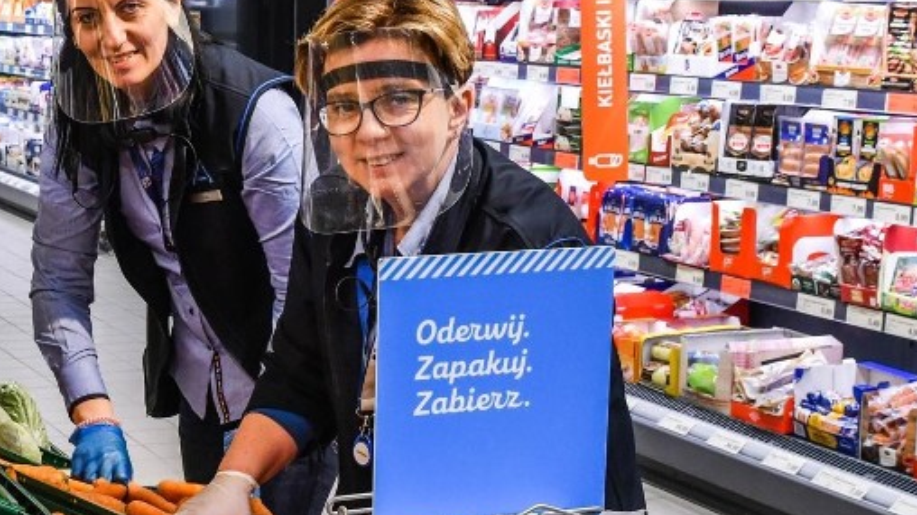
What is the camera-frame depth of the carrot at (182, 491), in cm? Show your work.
Edges: (157, 484), (200, 491)
Actual size across the view ~ 7.1 cm
Size in pixels = sqrt((200 - 157)**2 + (491 - 484)**2) = 44 px
Focal length ~ 1680 px
Distance = focal length * actual size / size in pixels = 1680 * 7.1 / 44 = 271.1 cm
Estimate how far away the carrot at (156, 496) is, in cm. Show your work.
Edges: (127, 488), (178, 506)
Actual size across the view ~ 8.6 cm
Size in pixels = sqrt((178 - 127)**2 + (506 - 488)**2) = 54 px
Distance = focal length * actual size / size in pixels = 1680 * 8.6 / 54 = 267.6 cm
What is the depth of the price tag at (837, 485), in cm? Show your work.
Edges: (816, 474), (867, 492)
Actual size across the view ~ 16.1 cm
Size in pixels = sqrt((867 - 816)**2 + (492 - 474)**2) = 54 px
Distance = focal length * actual size / size in pixels = 1680 * 16.1 / 54 = 500.9 cm
